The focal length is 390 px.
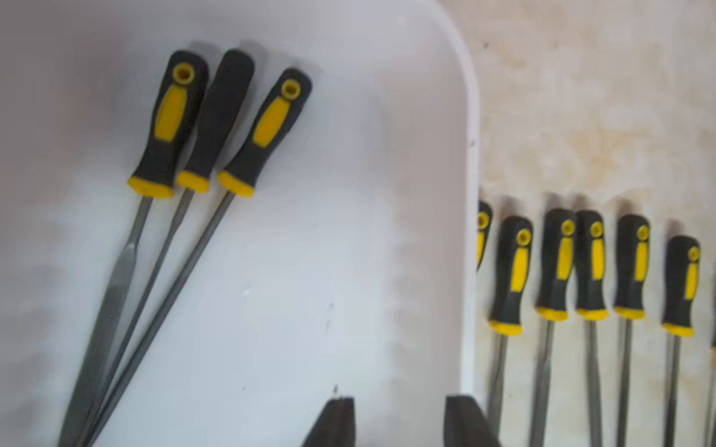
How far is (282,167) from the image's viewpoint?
199mm

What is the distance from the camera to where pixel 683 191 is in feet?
0.865

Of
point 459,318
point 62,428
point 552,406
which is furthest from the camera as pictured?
point 552,406

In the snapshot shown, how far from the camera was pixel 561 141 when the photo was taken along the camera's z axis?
24.0cm

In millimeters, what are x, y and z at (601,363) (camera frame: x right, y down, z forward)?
(154, 82, 240)

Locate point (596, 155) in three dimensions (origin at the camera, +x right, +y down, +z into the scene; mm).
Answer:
(160, -43, 246)

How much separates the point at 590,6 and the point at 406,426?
10.87 inches

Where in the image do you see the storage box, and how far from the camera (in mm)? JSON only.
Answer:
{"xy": [465, 165], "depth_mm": 150}

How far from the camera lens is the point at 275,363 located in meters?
0.195

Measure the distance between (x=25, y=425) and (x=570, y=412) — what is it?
0.859 ft

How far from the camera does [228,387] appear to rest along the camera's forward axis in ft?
0.624

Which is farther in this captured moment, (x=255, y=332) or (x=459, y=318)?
(x=255, y=332)

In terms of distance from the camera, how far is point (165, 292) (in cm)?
18.6

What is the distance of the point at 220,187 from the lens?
193 mm

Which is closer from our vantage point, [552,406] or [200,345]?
[200,345]

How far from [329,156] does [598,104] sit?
0.619 ft

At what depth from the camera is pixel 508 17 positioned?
235 mm

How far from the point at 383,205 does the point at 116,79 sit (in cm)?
13.4
